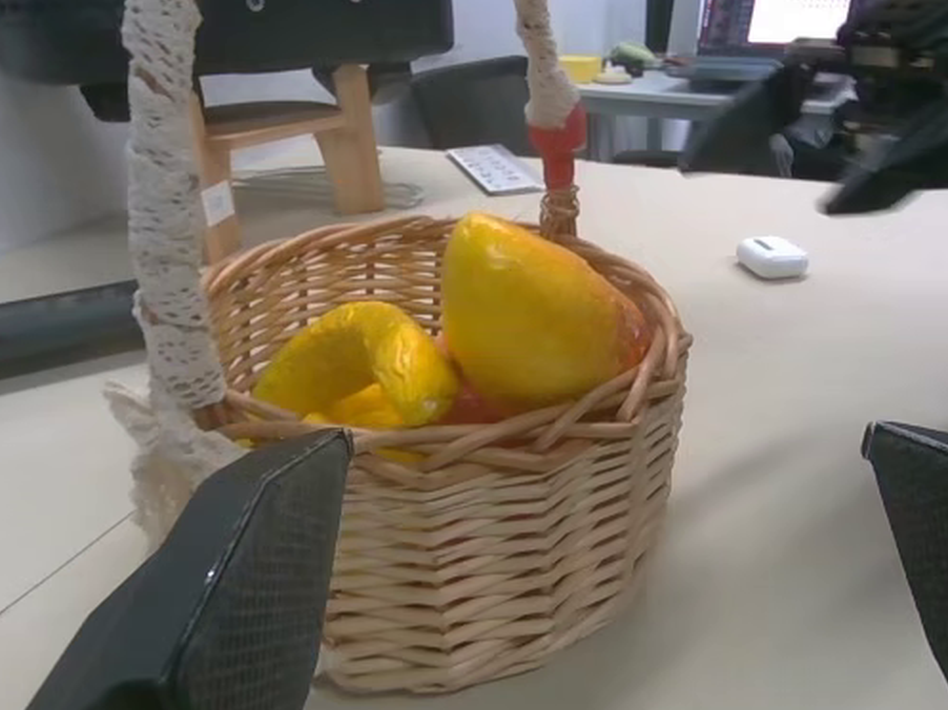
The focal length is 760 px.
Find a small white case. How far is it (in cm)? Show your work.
Pixel: (773, 258)
Edge pixels: (739, 258), (807, 258)
Apparent span = 807 − 739 = 68 px
Physical span ≈ 5.1 cm
Depth = focal length × physical span ÷ apparent span = 760 × 5.1 ÷ 68 = 57.0 cm
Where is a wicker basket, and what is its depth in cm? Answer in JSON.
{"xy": [493, 546], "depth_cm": 20.6}
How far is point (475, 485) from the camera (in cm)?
19.6
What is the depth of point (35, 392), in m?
0.418
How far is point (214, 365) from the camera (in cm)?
18.7
